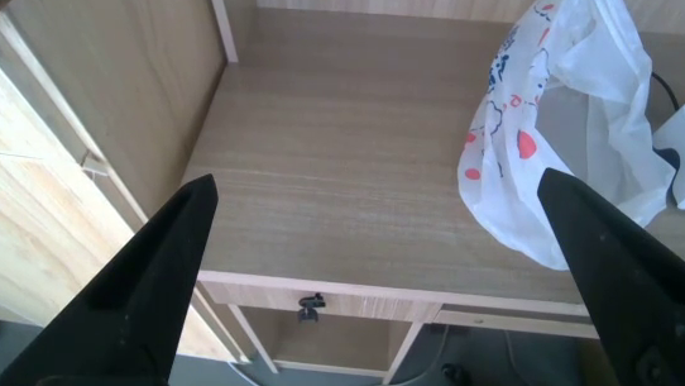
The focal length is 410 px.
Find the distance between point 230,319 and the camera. 77.4 centimeters.
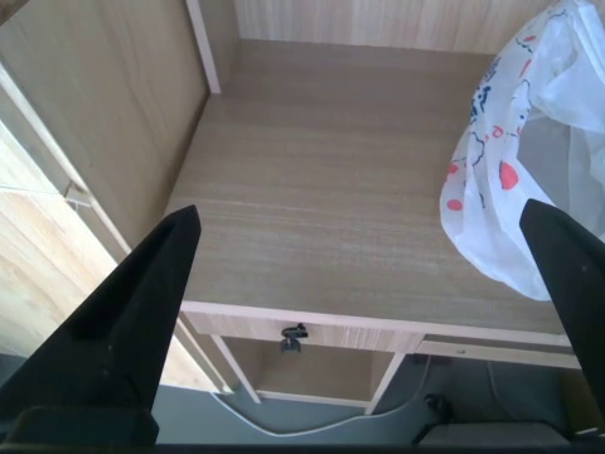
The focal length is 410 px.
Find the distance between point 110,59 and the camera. 38.8 centimeters.
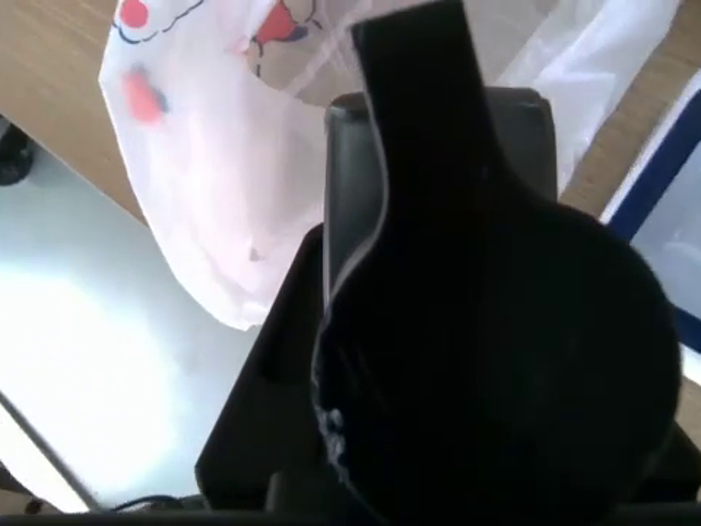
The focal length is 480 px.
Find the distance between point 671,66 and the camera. 20.9 centimeters.
